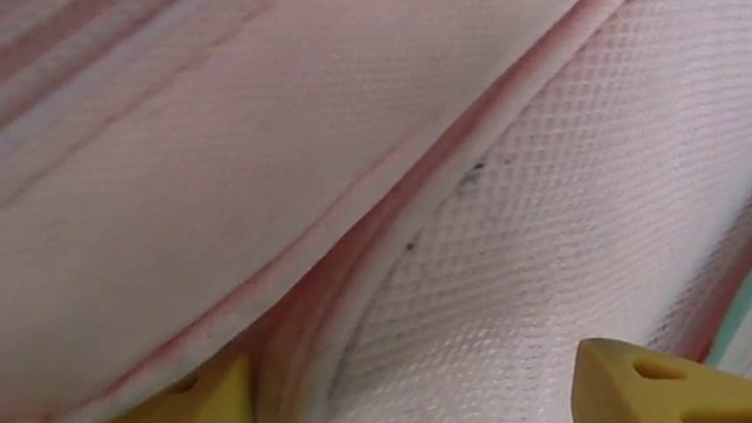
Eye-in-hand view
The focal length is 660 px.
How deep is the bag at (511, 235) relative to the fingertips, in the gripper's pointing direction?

around 11 millimeters

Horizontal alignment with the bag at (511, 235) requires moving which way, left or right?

right

